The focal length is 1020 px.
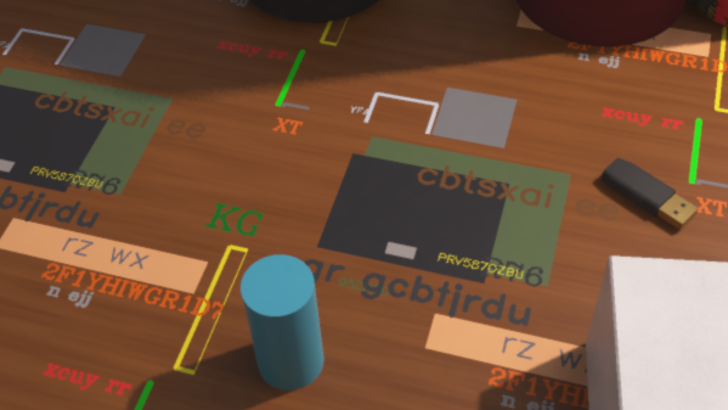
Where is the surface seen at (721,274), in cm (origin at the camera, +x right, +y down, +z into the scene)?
(12.2, 2.4, 35.2)

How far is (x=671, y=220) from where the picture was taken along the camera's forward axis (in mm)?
436

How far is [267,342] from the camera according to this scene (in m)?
0.370

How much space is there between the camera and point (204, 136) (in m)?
0.481

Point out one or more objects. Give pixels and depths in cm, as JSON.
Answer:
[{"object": "cylinder", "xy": [283, 320], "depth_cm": 35.7}, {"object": "USB stick", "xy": [648, 192], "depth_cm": 44.1}]

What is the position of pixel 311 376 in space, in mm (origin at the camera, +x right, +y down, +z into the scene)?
(-20, 67, 395)

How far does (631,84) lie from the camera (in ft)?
1.616

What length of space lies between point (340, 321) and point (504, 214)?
8.9 cm

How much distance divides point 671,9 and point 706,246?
0.134m

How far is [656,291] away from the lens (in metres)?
0.348

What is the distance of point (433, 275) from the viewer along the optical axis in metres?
0.428

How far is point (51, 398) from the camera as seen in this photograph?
0.398m

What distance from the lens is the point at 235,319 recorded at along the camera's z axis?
16.44 inches
